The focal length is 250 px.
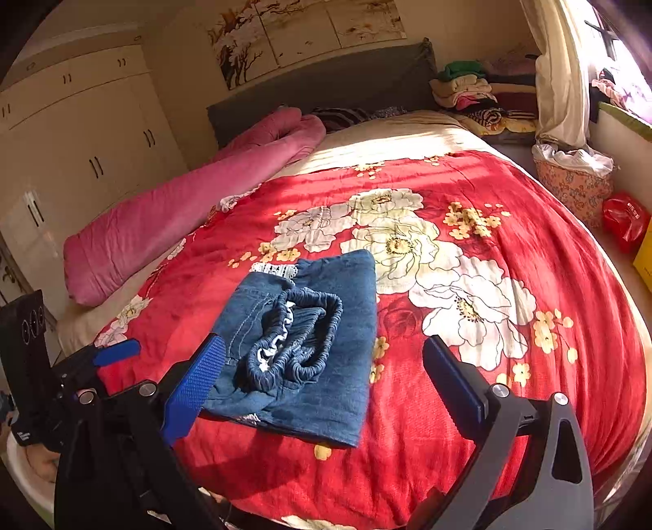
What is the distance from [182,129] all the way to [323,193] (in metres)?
2.752

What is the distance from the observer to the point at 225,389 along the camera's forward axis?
0.649 feet

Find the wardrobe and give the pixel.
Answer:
(82,143)

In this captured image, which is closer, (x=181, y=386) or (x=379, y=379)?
(x=181, y=386)

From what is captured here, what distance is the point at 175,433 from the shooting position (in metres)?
0.059

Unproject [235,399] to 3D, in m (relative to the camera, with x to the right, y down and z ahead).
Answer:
(-0.078, 0.117, 0.191)

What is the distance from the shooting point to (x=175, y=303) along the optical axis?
1.340 feet

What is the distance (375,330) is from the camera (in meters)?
0.241

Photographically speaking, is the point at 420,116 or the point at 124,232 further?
the point at 420,116

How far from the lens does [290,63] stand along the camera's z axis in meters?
1.701

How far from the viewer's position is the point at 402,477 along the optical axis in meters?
0.139

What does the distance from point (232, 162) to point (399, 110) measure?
140.3 cm

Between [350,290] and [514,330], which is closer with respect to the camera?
[514,330]

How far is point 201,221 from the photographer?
73.6 centimetres

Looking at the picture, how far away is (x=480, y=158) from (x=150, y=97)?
3.281 m

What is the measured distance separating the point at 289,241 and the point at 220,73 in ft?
8.428

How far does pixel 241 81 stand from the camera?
6.103 ft

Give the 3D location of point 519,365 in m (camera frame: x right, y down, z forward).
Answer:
(0.181, 0.090, 0.165)
